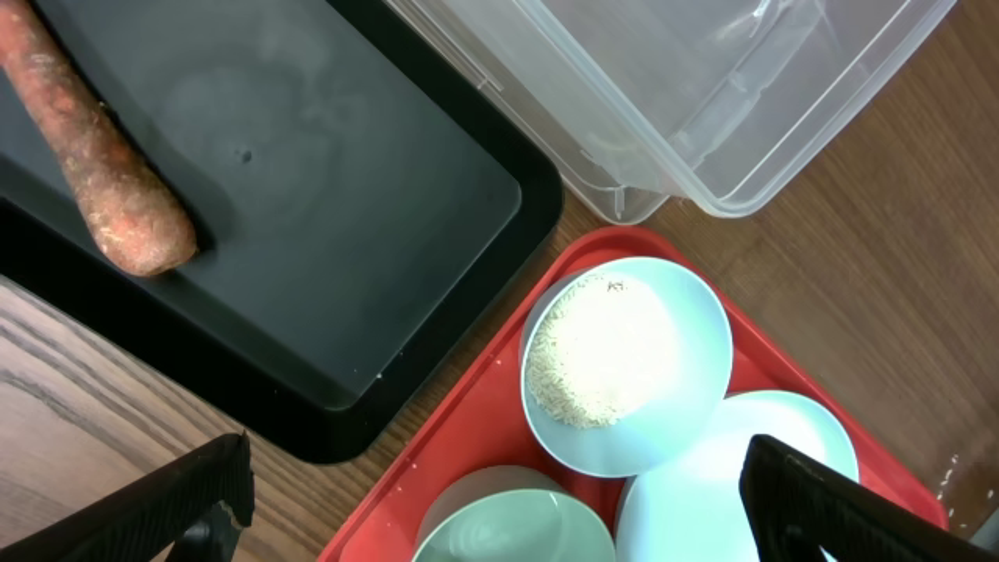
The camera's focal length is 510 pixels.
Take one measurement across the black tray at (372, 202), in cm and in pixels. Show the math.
True span ≈ 21.3 cm
Opposite edges: (78, 67), (478, 316)
Apparent span = √((478 − 78)² + (316 − 67)²) = 471 px
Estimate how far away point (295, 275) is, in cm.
26.0
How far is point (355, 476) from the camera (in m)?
0.29
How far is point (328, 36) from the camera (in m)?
0.24
